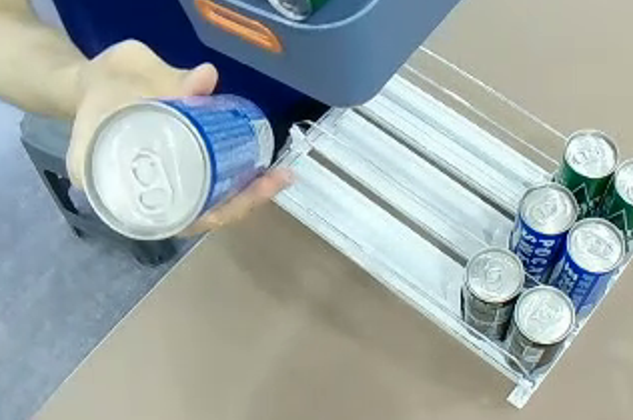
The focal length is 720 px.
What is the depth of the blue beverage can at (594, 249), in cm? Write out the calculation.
Real size ≈ 7.6 cm
Edges: (567, 295), (610, 223)
Apparent size = √((610 - 567)² + (295 - 223)²) = 84 px
Distance = focal length × real size / apparent size = 720 × 7.6 / 84 = 65.1 cm
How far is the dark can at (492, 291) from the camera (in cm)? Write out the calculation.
Real size ≈ 4.4 cm
Edges: (464, 281), (513, 299)
Apparent size = √((513 - 464)² + (299 - 281)²) = 52 px
Distance = focal length × real size / apparent size = 720 × 4.4 / 52 = 60.9 cm
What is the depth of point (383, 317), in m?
0.733
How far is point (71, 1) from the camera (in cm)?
65.8
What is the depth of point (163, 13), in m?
0.701
